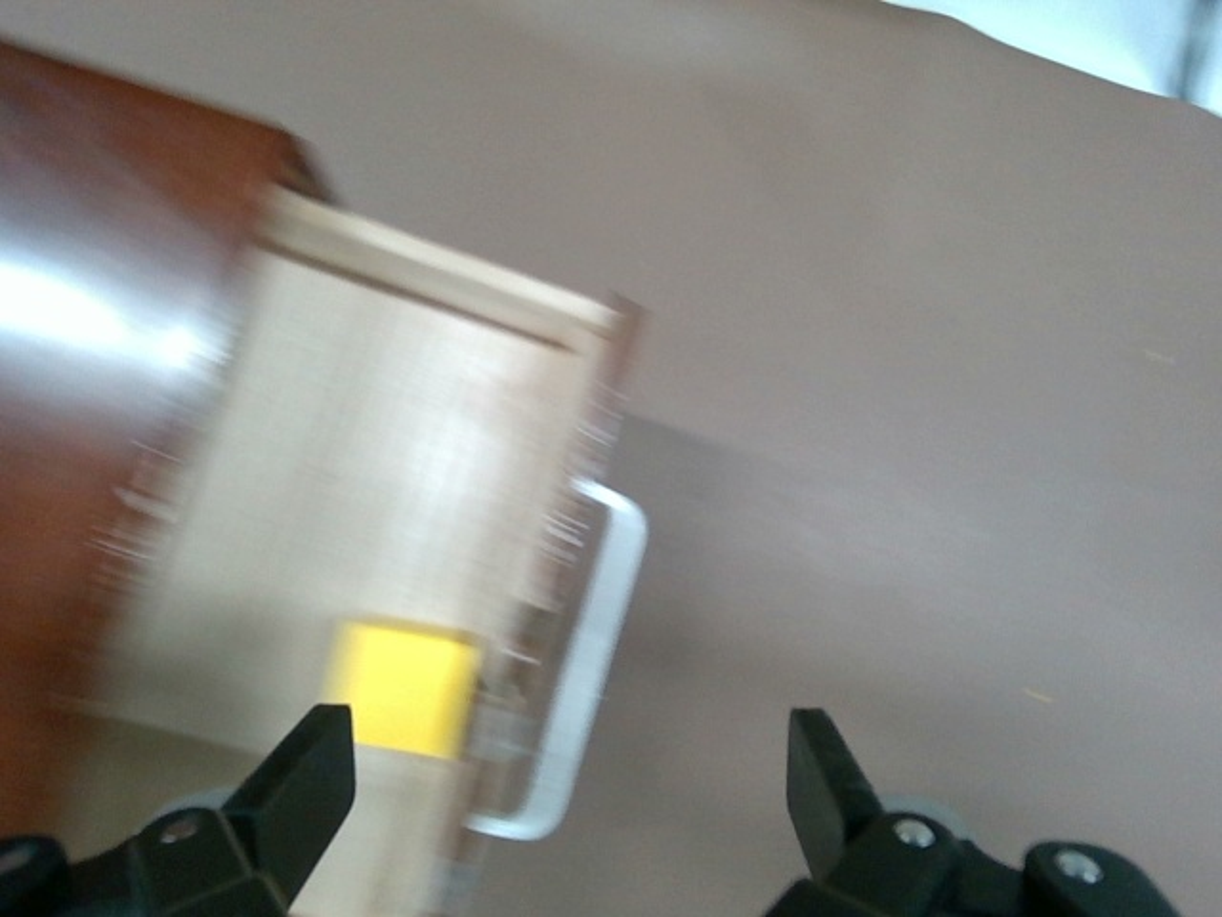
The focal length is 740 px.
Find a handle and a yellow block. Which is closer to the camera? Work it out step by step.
Handle: pixel (613, 574), depth ~ 49.6 cm
Yellow block: pixel (405, 677), depth ~ 32.7 cm
Depths: 32.7 < 49.6
Answer: yellow block
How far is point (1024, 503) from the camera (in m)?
0.530
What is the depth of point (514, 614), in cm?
33.4
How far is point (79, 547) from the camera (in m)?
0.264
